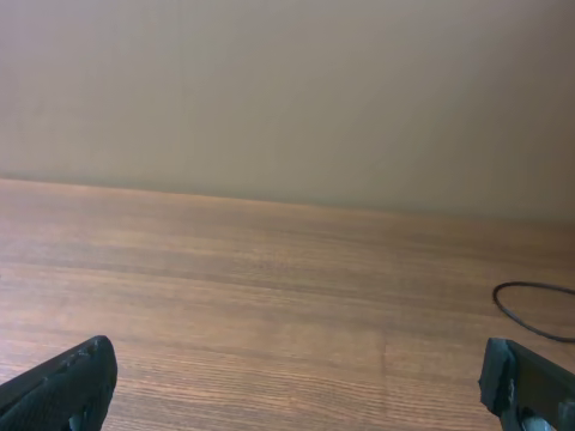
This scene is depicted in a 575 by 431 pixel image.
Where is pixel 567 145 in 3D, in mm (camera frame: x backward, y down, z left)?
(-572, -108, -430)

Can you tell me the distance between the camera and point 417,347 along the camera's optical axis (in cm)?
35.4

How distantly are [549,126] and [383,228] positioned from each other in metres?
0.294

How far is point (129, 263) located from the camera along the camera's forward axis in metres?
0.461

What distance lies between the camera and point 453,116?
0.573 m

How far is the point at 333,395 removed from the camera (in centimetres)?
30.4

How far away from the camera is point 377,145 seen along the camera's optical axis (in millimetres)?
604

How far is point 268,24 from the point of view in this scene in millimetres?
547

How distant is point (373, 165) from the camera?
61.8 cm

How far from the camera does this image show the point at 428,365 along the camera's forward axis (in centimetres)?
33.5

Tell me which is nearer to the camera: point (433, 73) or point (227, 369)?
point (227, 369)

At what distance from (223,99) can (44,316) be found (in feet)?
1.233

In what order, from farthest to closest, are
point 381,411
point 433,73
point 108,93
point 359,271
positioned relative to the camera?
point 108,93 > point 433,73 > point 359,271 > point 381,411

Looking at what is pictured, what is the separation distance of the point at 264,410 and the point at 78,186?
0.532 m

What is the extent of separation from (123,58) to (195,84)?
11.1cm

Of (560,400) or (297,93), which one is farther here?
(297,93)

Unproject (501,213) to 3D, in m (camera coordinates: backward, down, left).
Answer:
(-0.628, -0.003, -0.356)
